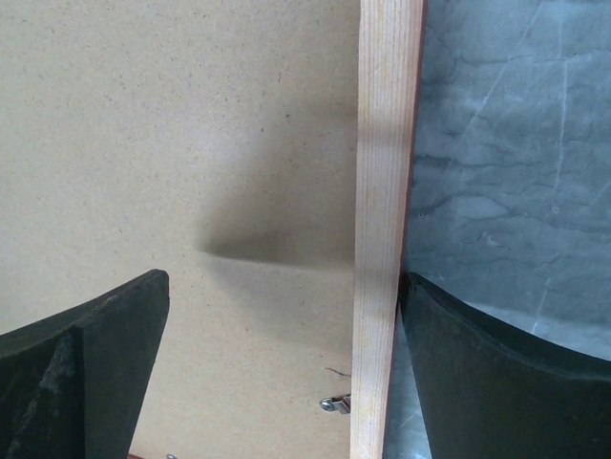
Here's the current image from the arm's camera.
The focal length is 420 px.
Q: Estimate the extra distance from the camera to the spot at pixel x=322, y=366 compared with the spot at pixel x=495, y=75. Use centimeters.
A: Approx. 7.4 cm
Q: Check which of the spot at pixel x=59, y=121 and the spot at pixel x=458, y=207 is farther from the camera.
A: The spot at pixel x=59, y=121
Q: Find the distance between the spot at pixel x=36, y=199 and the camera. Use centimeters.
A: Approx. 18.7 cm
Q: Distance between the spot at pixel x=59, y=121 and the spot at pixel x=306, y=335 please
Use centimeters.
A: Approx. 13.2 cm
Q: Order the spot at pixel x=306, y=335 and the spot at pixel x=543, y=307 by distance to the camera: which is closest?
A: The spot at pixel x=543, y=307
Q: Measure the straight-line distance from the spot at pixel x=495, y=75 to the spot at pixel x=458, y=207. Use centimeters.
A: Approx. 4.1 cm
